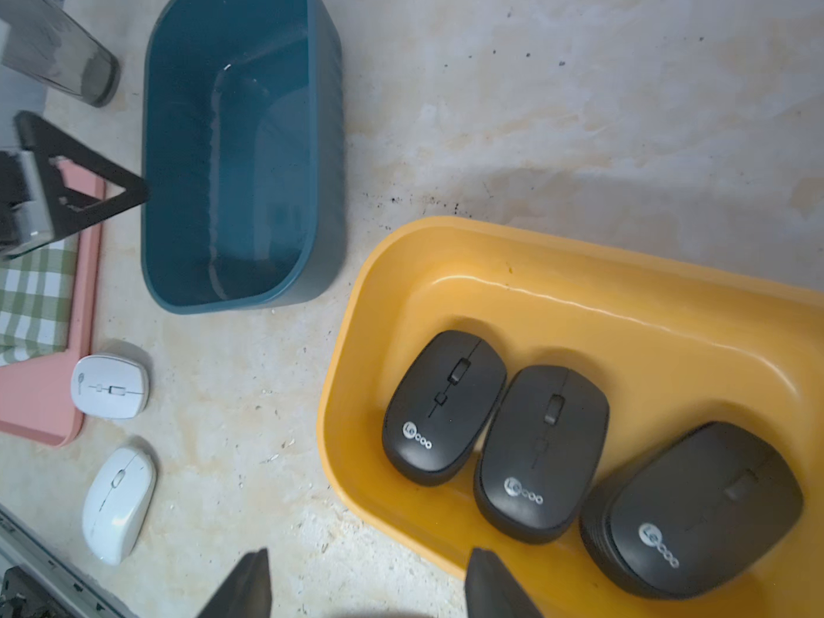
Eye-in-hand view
Would rotating the camera to the left push the yellow plastic box at pixel (697,344) further from the centre of view?
yes
Drag the blue bin at pixel (243,238) horizontally toward the nearest side edge of the frame. Which of its sides is at the back, left or right?
right
